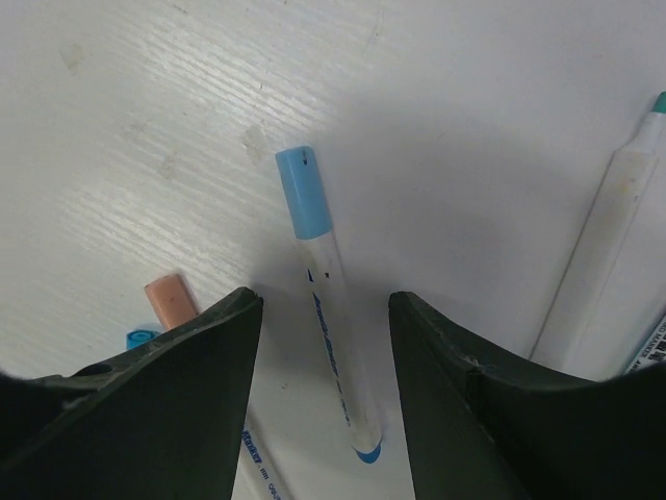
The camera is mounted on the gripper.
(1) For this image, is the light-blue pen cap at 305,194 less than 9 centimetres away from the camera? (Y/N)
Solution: N.
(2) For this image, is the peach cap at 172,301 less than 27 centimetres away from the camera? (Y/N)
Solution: Y.
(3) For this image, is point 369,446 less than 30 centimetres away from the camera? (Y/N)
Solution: Y.
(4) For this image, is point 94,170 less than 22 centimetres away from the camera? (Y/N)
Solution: Y.
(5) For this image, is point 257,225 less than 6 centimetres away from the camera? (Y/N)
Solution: N.
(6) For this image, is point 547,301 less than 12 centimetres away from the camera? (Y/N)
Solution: N.
